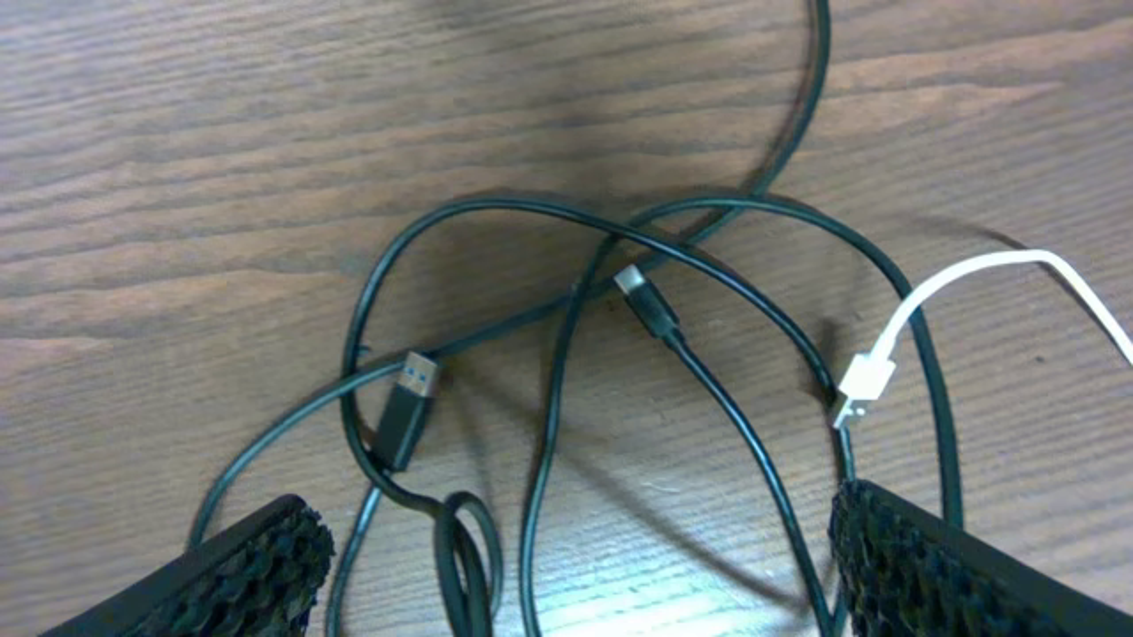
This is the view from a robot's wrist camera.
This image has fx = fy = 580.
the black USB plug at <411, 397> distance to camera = 19.0 cm
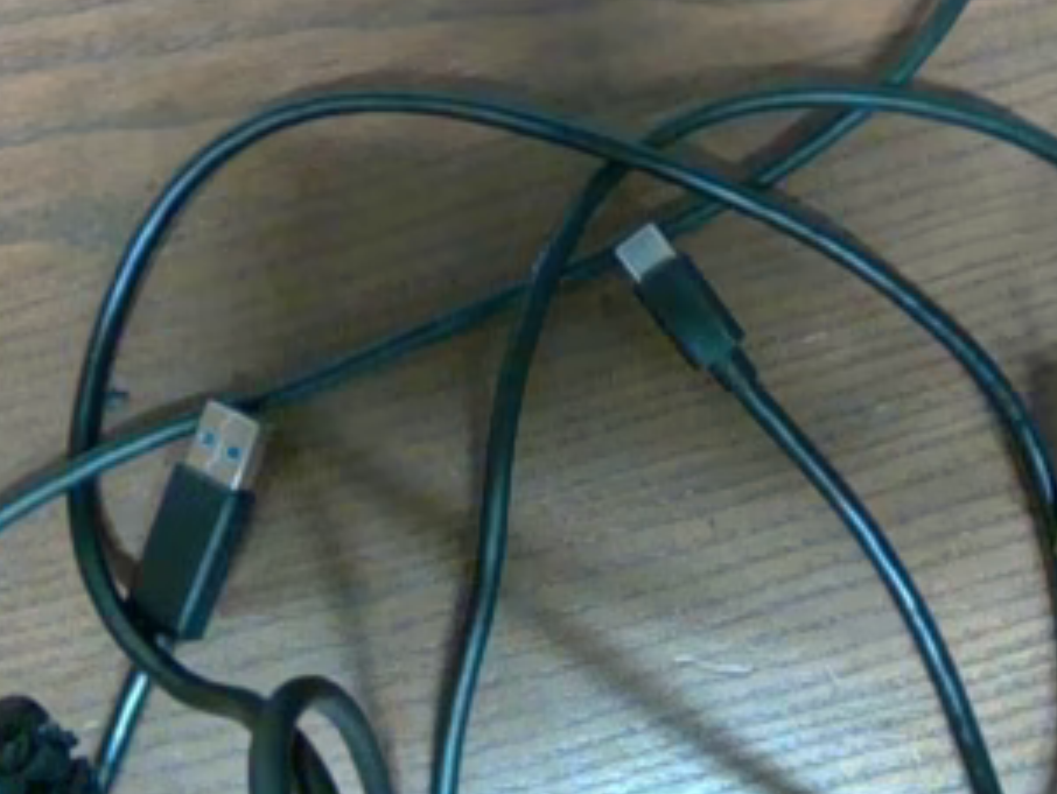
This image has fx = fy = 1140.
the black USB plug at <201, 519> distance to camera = 18.8 cm
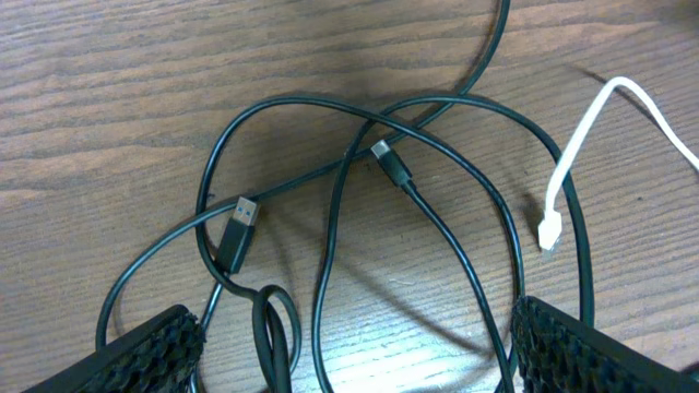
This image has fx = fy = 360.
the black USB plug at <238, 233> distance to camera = 18.3 cm
